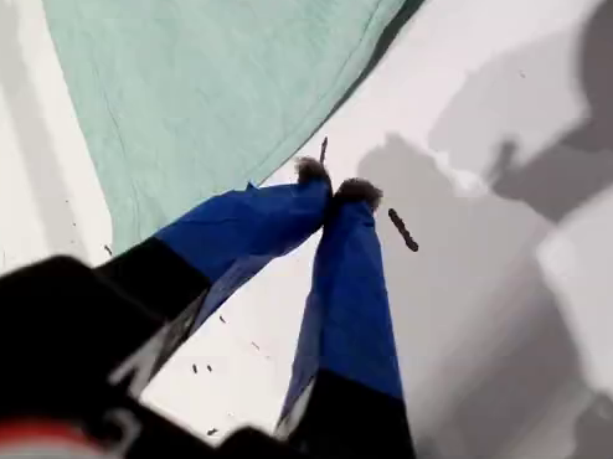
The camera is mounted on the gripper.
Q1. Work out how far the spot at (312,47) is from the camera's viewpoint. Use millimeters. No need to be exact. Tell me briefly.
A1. Approximately 224 mm.

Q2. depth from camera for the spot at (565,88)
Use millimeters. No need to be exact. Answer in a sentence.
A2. It's roughly 175 mm from the lens.

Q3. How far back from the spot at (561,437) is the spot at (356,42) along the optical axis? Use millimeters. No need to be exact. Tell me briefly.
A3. By about 31 mm.

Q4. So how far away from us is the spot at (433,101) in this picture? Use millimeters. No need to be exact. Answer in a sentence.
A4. The camera is 199 mm from the spot at (433,101).

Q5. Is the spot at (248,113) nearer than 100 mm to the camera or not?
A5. No

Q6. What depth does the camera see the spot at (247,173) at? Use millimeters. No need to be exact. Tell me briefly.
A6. 246 mm, roughly.

